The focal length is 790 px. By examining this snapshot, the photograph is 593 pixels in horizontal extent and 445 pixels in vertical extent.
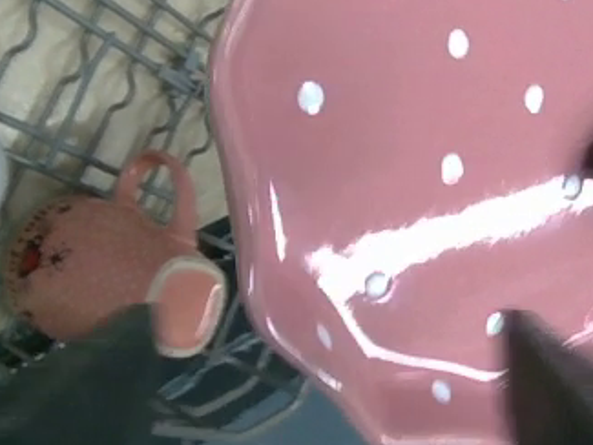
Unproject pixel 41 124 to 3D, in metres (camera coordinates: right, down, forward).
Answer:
(-0.118, -0.046, 0.375)

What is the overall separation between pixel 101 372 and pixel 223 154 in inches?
2.38

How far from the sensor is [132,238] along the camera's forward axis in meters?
0.35

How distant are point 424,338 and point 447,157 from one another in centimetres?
4.8

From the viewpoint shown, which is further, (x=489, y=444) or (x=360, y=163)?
(x=489, y=444)

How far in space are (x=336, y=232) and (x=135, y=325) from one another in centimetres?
6.0

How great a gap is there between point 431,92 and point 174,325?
0.19 metres

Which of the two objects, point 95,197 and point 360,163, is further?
point 95,197

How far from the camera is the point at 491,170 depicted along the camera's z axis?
7.80 inches

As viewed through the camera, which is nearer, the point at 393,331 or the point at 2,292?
the point at 393,331

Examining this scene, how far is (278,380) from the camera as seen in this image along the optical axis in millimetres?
536

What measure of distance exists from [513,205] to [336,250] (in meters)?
0.05

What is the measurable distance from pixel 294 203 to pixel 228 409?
1.192 feet

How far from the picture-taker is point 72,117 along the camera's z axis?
1.249 feet

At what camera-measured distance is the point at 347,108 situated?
17.4 centimetres

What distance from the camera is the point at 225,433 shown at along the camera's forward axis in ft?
1.61

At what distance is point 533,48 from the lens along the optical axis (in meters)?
0.19

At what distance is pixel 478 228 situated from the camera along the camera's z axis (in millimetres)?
201

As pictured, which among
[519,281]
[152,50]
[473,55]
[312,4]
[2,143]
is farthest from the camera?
[152,50]

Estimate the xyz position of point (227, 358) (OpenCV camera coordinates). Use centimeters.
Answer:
(-4.1, 8.3, 49.6)

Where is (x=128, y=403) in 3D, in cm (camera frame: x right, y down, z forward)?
(-2.7, 2.9, 13.1)

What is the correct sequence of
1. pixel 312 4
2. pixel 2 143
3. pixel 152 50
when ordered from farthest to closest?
pixel 152 50 → pixel 2 143 → pixel 312 4

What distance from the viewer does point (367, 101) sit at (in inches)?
6.90
